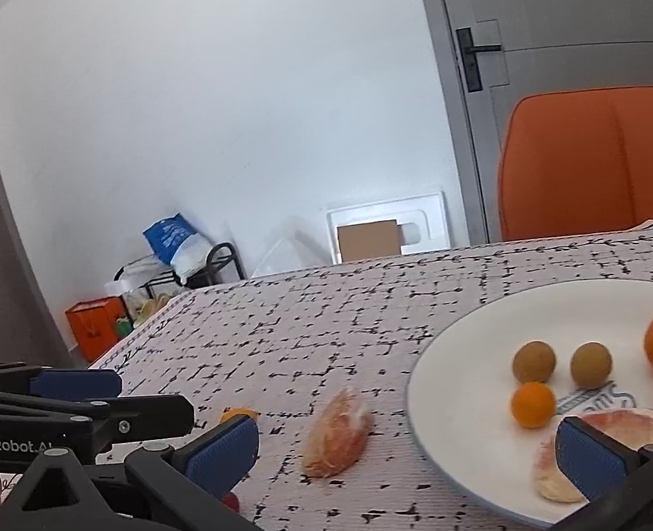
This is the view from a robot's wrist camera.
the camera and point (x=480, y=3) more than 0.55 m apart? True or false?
True.
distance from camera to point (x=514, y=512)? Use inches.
Around 5 in.
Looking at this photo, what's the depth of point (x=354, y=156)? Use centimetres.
Around 174 cm.
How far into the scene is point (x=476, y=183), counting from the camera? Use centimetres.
Around 161 cm.
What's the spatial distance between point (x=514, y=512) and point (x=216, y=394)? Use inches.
Around 10 in.
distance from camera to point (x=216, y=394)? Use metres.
Around 0.34 m.
